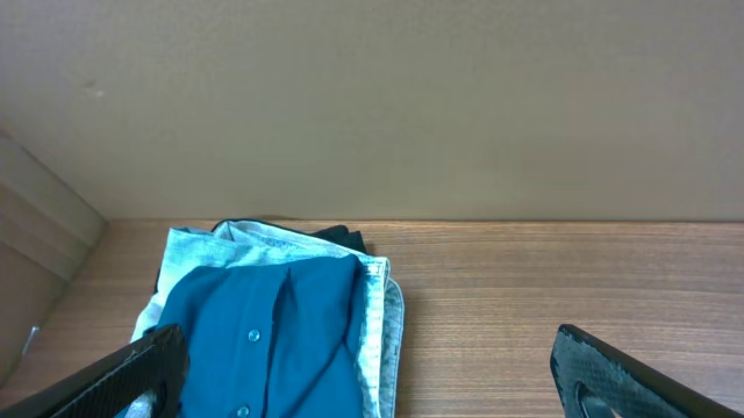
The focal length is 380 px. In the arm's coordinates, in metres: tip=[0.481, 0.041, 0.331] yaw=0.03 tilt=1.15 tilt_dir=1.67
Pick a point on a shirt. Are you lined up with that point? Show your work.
Shirt: at (267, 318)
Going straight down, the gripper lands: below the image
Error right in the image ≈ -0.125 m
Error up in the image ≈ 0.107 m
Image right, in the arm's axes = (cos(yaw), sin(yaw)) = (cos(0.03), sin(0.03)) = (1.000, 0.030)
Image up, in the arm's axes = (-sin(yaw), cos(yaw)) = (-0.030, 1.000)
Move = error right · image right + error up · image up = -0.125 · (1.000, 0.030) + 0.107 · (-0.030, 1.000) = (-0.128, 0.103) m
Goal = tip + move = (0.481, 0.041) + (-0.128, 0.103) = (0.353, 0.144) m
Distance to move = √((-0.128)² + 0.103²) = 0.164 m
Lined up (within 0.02 m)? 0.164 ≥ 0.02, so no
